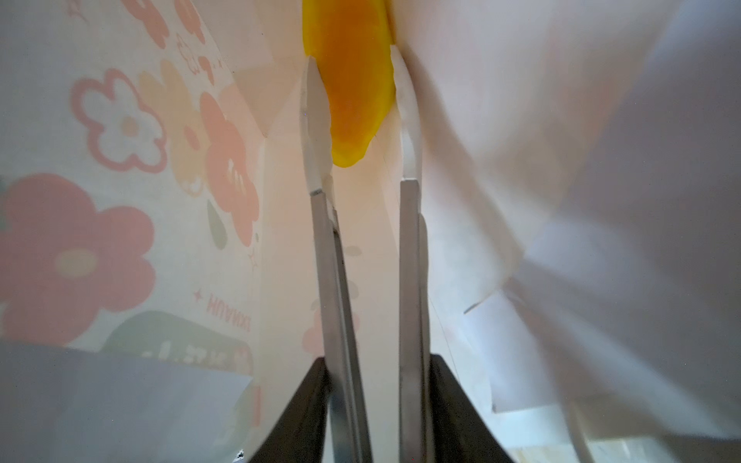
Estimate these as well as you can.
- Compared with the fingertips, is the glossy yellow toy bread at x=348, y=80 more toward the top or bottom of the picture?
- Top.
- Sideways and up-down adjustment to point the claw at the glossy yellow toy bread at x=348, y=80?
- Left: 1.2 centimeters / up: 9.0 centimeters.
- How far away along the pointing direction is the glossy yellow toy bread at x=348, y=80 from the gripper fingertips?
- About 10.0 centimeters.
